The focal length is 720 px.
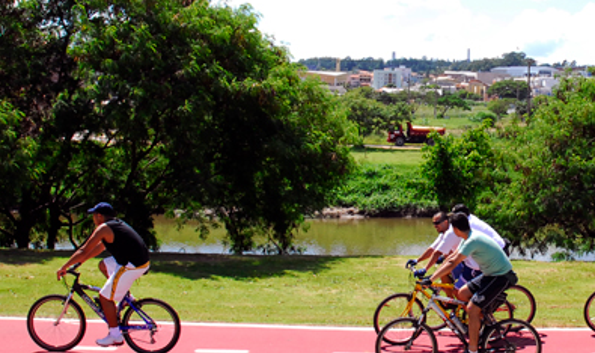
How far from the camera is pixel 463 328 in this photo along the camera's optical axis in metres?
8.31

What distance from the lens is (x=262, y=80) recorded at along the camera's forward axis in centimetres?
1984

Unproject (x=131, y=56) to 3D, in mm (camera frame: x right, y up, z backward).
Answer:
(-4225, 3067, -18560)

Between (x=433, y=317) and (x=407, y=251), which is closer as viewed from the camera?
(x=433, y=317)

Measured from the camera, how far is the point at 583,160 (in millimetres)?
21723

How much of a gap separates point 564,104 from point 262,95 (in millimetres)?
10961

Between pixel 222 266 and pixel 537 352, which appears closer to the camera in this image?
pixel 537 352

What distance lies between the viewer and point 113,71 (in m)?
18.7

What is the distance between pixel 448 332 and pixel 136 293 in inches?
230

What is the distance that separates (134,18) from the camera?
766 inches

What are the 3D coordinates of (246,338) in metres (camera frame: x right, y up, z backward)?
(-0.68, -2.18, -9.83)

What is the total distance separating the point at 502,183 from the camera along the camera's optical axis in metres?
25.8

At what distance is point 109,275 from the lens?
889cm

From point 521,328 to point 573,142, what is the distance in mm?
15969

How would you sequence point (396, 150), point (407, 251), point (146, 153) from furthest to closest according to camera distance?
point (396, 150) > point (407, 251) > point (146, 153)

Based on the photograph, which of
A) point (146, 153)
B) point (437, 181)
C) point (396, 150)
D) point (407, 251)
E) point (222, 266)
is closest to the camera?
point (222, 266)

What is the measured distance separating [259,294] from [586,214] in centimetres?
1318

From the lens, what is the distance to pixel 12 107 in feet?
64.8

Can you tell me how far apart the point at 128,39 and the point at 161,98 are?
1.81 metres

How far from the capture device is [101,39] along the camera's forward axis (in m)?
19.1

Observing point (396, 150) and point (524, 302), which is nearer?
point (524, 302)

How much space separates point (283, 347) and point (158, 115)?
11614mm

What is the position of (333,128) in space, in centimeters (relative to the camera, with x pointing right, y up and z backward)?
(116, 152, -2289)
